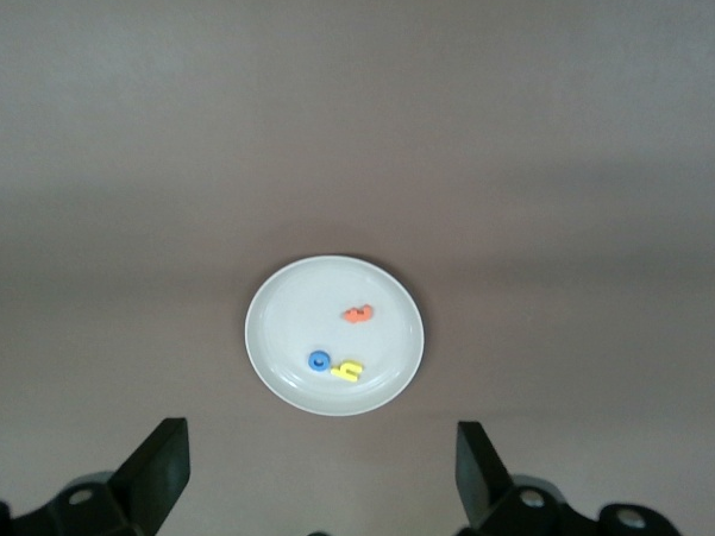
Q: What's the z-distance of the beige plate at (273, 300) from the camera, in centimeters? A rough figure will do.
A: 51
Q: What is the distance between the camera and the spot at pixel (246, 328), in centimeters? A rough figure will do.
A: 51
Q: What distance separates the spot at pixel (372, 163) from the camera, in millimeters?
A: 466
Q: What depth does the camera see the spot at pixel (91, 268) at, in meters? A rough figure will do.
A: 0.52
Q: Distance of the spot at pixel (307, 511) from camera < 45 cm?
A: No.
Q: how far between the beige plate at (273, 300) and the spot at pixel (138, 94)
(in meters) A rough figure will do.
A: 0.25
